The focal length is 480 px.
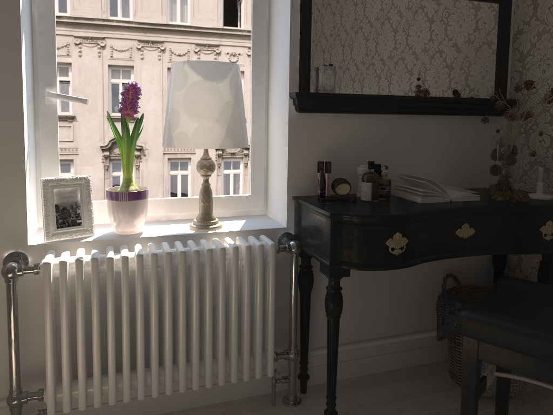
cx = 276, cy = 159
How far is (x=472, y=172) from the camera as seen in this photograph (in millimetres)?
2245

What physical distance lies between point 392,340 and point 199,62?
4.87 ft

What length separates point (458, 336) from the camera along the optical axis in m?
2.02

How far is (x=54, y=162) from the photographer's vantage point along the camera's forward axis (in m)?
1.86

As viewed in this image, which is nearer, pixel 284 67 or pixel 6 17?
pixel 6 17

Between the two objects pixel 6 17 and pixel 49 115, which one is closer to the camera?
pixel 6 17

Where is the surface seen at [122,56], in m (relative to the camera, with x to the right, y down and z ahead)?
(-0.62, -0.42, 1.92)

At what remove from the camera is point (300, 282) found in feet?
6.32

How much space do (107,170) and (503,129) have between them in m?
1.69

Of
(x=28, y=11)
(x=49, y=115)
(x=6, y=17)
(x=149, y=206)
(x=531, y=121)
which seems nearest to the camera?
(x=6, y=17)

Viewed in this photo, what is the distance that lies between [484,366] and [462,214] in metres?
0.65

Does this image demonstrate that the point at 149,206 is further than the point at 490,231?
Yes

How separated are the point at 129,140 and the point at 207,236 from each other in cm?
48

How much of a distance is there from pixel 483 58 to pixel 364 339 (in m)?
1.39

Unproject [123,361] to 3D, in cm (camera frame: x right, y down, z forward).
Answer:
(-52, 69, 162)

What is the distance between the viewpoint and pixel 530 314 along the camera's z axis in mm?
1424

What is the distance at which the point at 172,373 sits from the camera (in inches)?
66.2

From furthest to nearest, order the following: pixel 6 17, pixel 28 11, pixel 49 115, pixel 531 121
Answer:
pixel 531 121
pixel 49 115
pixel 28 11
pixel 6 17

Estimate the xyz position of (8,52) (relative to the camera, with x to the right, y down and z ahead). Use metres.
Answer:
(-0.88, -0.35, 1.57)

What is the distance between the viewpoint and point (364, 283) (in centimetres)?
210

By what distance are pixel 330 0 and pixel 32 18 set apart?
3.79 feet

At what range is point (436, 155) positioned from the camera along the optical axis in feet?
7.11

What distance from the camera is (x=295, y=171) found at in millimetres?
1943
